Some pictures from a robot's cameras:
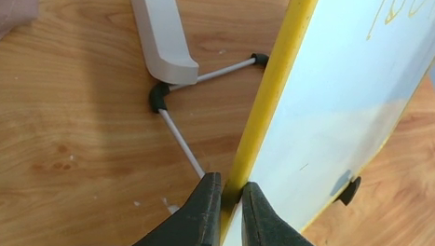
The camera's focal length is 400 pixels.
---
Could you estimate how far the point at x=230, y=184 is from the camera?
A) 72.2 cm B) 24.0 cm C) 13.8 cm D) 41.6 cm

C) 13.8 cm

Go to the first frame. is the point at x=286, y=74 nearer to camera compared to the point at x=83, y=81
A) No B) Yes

B) Yes

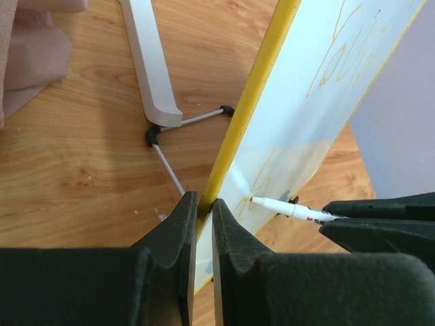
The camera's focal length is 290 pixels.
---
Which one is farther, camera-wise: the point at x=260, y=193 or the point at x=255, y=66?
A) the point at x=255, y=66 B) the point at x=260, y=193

B) the point at x=260, y=193

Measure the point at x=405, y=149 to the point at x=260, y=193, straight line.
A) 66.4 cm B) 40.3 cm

A) 66.4 cm

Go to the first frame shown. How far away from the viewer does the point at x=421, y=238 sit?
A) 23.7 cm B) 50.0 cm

B) 50.0 cm

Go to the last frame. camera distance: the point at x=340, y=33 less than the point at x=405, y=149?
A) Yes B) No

A) Yes

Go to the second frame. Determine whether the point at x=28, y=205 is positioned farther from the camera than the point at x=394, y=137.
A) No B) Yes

A) No

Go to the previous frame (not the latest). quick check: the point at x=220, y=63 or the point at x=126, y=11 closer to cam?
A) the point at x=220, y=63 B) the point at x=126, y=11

B) the point at x=126, y=11

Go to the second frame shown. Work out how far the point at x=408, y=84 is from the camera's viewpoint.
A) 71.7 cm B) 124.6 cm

A) 71.7 cm

